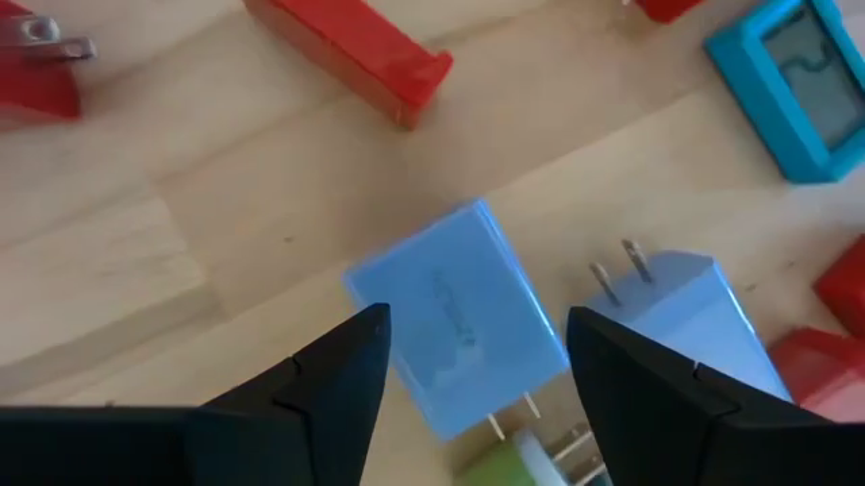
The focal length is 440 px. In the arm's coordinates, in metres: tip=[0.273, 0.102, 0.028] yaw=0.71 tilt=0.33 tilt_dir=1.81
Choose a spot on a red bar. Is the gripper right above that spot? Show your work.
Red bar: at (41, 100)
Going straight down, the gripper lands at: (467, 314)
Error right in the picture: about -0.109 m
Error up in the picture: about 0.057 m
Picture right, in the arm's axes = (cos(yaw), sin(yaw)) = (cos(0.71), sin(0.71)) = (0.758, 0.652)
Picture up, in the arm's axes = (-sin(yaw), cos(yaw)) = (-0.652, 0.758)
Move = error right * picture right + error up * picture up = -0.109 * (0.758, 0.652) + 0.057 * (-0.652, 0.758) = (-0.120, -0.028) m
Target = tip + move = (0.273, 0.102) + (-0.120, -0.028) = (0.153, 0.074) m
Distance to move = sqrt((-0.120)^2 + (-0.028)^2) = 0.123 m
Lined up (within 0.02 m)? 0.123 >= 0.02, so no
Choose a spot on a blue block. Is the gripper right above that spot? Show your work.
Blue block: at (479, 350)
Going straight down, the gripper lands at: (467, 314)
Error right in the picture: about 0.004 m
Error up in the picture: about -0.010 m
Picture right, in the arm's axes = (cos(yaw), sin(yaw)) = (cos(0.71), sin(0.71)) = (0.758, 0.652)
Picture up, in the arm's axes = (-sin(yaw), cos(yaw)) = (-0.652, 0.758)
Move = error right * picture right + error up * picture up = 0.004 * (0.758, 0.652) + (-0.010) * (-0.652, 0.758) = (0.010, -0.005) m
Target = tip + move = (0.273, 0.102) + (0.010, -0.005) = (0.283, 0.097) m
Distance to move = sqrt(0.010^2 + (-0.005)^2) = 0.011 m
Lined up (within 0.02 m)? 0.011 < 0.02, so yes
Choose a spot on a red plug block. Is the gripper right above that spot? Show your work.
Red plug block: at (346, 38)
Going straight down, the gripper lands at: (467, 314)
Error right in the picture: about -0.031 m
Error up in the picture: about 0.070 m
Picture right, in the arm's axes = (cos(yaw), sin(yaw)) = (cos(0.71), sin(0.71)) = (0.758, 0.652)
Picture up, in the arm's axes = (-sin(yaw), cos(yaw)) = (-0.652, 0.758)
Move = error right * picture right + error up * picture up = -0.031 * (0.758, 0.652) + 0.070 * (-0.652, 0.758) = (-0.069, 0.033) m
Target = tip + move = (0.273, 0.102) + (-0.069, 0.033) = (0.204, 0.135) m
Distance to move = sqrt((-0.069)^2 + 0.033^2) = 0.076 m
Lined up (within 0.02 m)? 0.076 >= 0.02, so no
